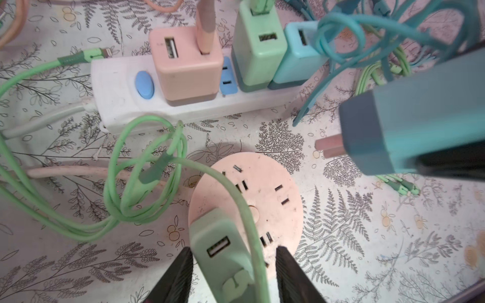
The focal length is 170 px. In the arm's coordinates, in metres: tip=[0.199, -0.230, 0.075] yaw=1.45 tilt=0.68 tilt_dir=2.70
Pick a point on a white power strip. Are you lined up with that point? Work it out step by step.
White power strip: at (118, 78)
Going straight down, the gripper lands at: (233, 257)
Error right in the picture ≈ -0.080 m
Error up in the picture ≈ 0.112 m
Picture right, in the arm's axes = (cos(yaw), sin(yaw)) = (cos(1.45), sin(1.45)) = (0.121, 0.993)
Picture up, in the arm's axes = (-sin(yaw), cos(yaw)) = (-0.993, 0.121)
Move = error right * picture right + error up * picture up = -0.080 * (0.121, 0.993) + 0.112 * (-0.993, 0.121) = (-0.121, -0.066) m
Goal = tip + move = (0.199, -0.230) + (-0.121, -0.066) = (0.078, -0.296) m
Distance to move = sqrt((-0.121)^2 + (-0.066)^2) = 0.138 m
Lined up (within 0.02 m)? 0.138 >= 0.02, so no
